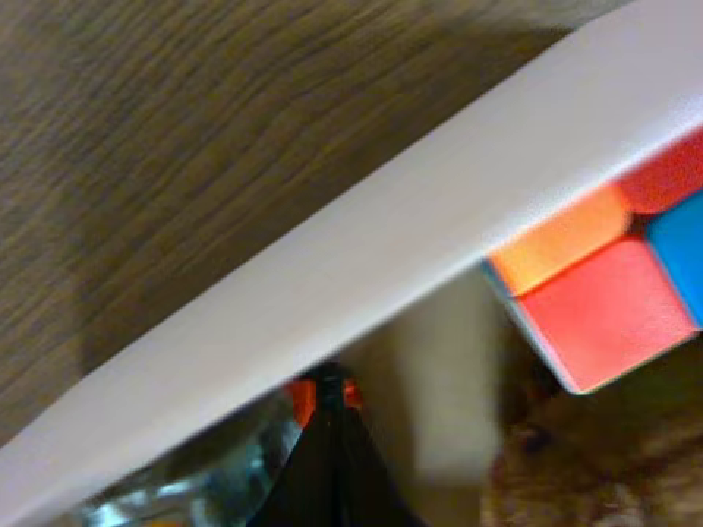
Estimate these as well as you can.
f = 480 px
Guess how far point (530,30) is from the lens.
12.3 cm
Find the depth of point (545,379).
13.7 cm
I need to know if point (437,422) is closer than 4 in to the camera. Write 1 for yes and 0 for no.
0
